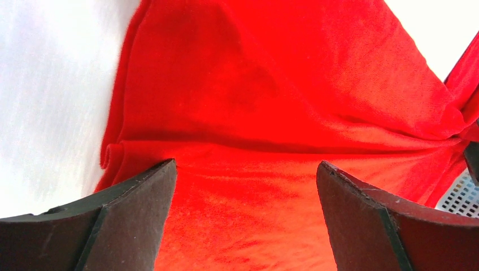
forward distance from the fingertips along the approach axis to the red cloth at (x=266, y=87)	2 inches
